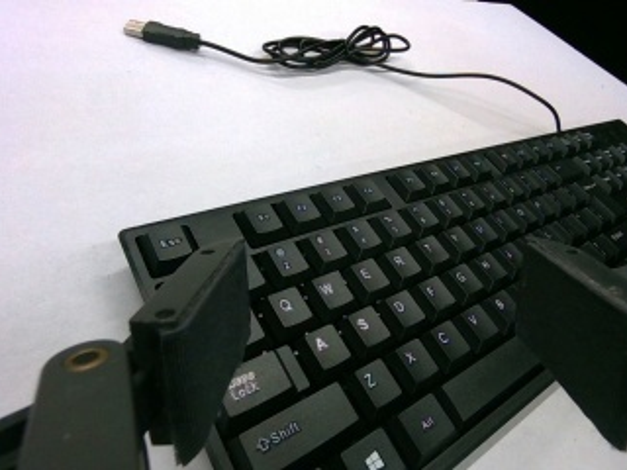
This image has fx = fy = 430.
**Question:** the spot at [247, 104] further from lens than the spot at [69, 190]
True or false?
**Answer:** true

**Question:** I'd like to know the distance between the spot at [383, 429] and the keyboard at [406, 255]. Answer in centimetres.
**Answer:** 7.6 centimetres

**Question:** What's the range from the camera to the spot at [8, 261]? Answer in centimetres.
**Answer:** 16.4 centimetres

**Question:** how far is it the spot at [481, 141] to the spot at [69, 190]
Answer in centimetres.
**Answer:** 26.6 centimetres

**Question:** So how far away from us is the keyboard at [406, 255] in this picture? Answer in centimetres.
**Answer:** 18.5 centimetres

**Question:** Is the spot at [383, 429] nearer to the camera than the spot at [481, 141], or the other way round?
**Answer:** the spot at [383, 429]

